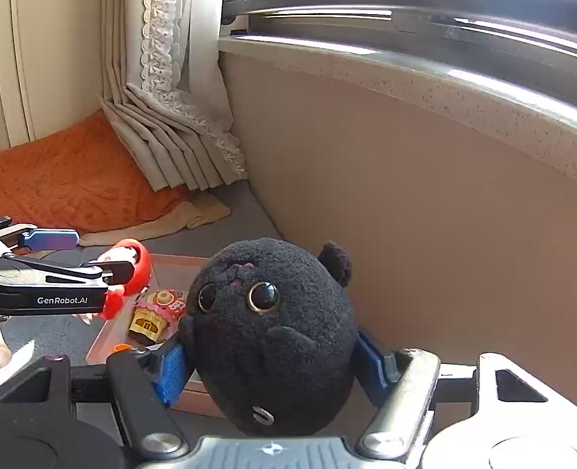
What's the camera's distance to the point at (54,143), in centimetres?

Looks like 75.6 cm.

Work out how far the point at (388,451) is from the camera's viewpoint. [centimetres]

It's about 5.4 cm away.

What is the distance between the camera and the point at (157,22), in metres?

It's about 0.611 m away.

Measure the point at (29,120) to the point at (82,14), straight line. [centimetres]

Roughly 30.5 cm in a straight line.

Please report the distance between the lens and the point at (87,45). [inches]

Approximately 29.5 in.

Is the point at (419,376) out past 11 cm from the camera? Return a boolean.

false

